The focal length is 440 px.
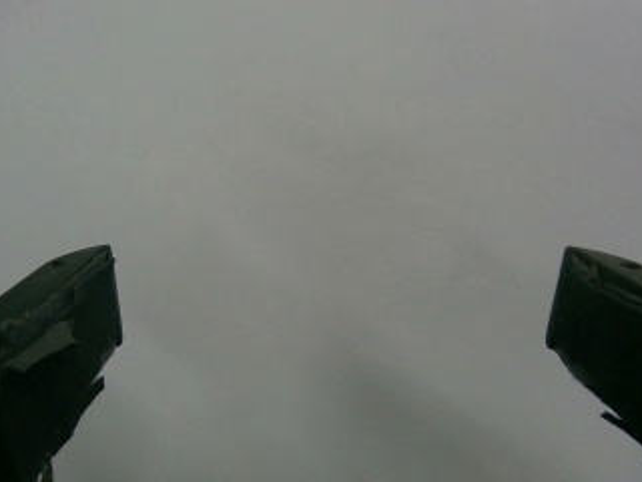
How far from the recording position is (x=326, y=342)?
0.517 feet

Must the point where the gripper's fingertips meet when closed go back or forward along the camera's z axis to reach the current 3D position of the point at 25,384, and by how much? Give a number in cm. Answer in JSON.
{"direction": "back", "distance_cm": 5.6}

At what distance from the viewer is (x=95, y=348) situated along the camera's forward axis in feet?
0.249

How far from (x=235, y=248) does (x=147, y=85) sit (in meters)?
0.107

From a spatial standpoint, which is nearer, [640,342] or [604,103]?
[640,342]

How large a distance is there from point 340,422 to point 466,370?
0.047m

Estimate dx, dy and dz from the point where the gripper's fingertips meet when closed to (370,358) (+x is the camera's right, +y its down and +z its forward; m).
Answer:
(0.016, 0.035, 0.042)

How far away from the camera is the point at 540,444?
0.471 feet

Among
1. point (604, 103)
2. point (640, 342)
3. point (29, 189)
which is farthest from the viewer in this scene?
point (604, 103)

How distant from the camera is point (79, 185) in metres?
0.187

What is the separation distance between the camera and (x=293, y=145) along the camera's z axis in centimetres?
19.9

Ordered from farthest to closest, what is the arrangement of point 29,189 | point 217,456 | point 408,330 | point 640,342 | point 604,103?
1. point 604,103
2. point 29,189
3. point 408,330
4. point 217,456
5. point 640,342

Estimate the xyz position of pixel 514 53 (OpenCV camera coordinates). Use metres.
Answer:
(0.098, -0.095, 0.228)

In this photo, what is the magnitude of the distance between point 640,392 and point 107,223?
0.179 meters

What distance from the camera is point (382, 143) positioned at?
0.200 metres

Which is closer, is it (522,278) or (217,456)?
(217,456)

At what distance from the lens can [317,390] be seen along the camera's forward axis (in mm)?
150

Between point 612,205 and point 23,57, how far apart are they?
29.7 centimetres

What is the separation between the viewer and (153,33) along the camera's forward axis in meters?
0.236

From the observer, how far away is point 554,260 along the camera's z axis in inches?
6.83

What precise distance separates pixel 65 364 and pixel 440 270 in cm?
13.6

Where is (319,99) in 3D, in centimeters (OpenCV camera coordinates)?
(-0.1, -6.9, 21.2)

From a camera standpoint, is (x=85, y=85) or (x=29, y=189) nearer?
(x=29, y=189)

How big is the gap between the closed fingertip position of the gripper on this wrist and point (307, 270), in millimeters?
58

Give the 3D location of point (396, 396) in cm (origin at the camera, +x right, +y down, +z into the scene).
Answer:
(2.5, 5.3, 14.9)

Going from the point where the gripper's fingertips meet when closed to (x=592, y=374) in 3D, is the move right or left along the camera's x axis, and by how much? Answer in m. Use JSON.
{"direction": "right", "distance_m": 0.049}

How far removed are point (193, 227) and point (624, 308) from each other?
0.483 feet
